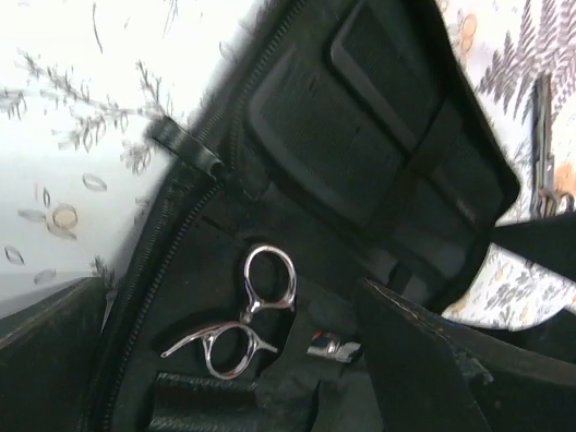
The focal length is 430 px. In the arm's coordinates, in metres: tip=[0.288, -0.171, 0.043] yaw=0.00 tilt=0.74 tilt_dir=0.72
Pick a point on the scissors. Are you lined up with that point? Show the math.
Scissors: at (210, 334)
Where the gripper would land if lowered vertically: (205, 270)
Offset right in the picture ≈ -0.001 m
Offset up in the picture ≈ -0.027 m
Picture right, in the arm's axes = (cos(yaw), sin(yaw)) = (cos(0.00), sin(0.00)) = (1.000, 0.000)
Picture up, in the arm's axes = (-sin(yaw), cos(yaw)) = (0.000, 1.000)
Move = offset right × picture right + offset up × picture up = -0.001 × (1.000, 0.000) + (-0.027) × (0.000, 1.000) = (-0.001, -0.027) m
Goal = tip + move = (0.288, -0.171) + (-0.001, -0.027) = (0.287, -0.198) m
Distance to move = √((-0.001)² + (-0.027)²) = 0.027 m
Lined up (within 0.02 m)? 0.027 ≥ 0.02, so no
